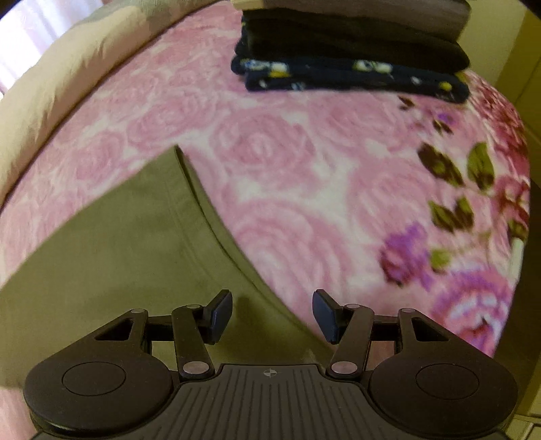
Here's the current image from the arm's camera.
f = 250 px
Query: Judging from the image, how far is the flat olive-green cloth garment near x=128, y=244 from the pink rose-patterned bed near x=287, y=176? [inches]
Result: 6.6 in
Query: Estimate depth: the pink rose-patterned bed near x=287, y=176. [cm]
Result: 23.1 cm
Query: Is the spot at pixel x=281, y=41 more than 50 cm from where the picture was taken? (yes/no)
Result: no
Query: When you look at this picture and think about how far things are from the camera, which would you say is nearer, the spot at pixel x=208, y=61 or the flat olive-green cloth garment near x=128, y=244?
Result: the flat olive-green cloth garment near x=128, y=244
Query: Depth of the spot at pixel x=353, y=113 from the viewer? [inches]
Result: 10.0 in
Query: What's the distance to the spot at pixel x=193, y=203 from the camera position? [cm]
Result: 22.4 cm
